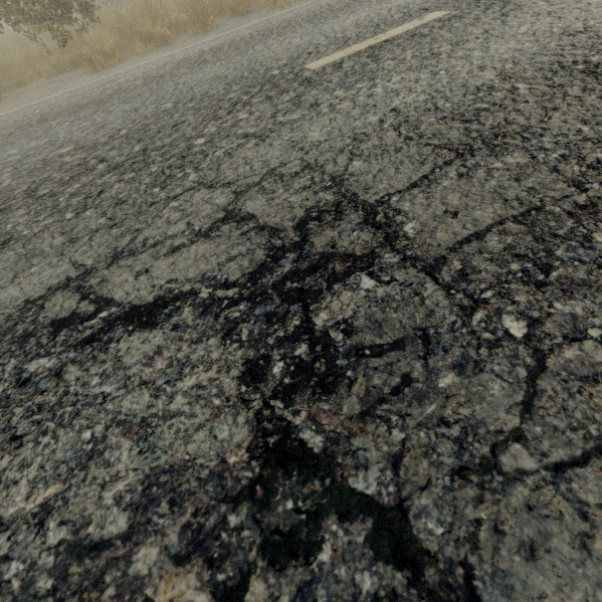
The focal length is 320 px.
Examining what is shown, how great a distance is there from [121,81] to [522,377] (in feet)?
16.9

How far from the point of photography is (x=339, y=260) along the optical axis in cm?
118

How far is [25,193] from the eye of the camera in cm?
205

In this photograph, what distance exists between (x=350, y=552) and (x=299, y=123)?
2.07 metres

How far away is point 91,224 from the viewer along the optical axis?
165 cm

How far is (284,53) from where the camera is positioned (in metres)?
3.08

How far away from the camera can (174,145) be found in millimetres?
2095

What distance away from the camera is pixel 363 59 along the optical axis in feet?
8.14

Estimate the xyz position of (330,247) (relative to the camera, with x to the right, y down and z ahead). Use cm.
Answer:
(12, -21, 123)

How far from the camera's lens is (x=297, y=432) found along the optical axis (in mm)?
837

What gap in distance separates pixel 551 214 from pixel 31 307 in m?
2.05

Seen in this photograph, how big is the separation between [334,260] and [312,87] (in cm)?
180

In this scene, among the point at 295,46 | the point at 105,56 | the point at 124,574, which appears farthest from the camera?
the point at 105,56

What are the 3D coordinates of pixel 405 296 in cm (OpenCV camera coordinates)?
(34, -2, 104)

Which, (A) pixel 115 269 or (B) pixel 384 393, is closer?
(B) pixel 384 393

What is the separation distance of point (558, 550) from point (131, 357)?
47.0 inches

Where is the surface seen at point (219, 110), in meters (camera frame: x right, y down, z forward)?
(-0.61, -1.42, 2.35)

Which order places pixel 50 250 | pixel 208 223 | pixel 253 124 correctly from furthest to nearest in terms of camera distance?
pixel 253 124, pixel 50 250, pixel 208 223

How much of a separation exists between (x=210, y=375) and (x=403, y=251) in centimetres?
79

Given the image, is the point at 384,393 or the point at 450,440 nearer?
the point at 450,440

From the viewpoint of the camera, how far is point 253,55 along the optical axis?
3291 millimetres

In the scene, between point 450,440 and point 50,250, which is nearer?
point 450,440

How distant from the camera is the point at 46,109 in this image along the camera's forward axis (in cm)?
372
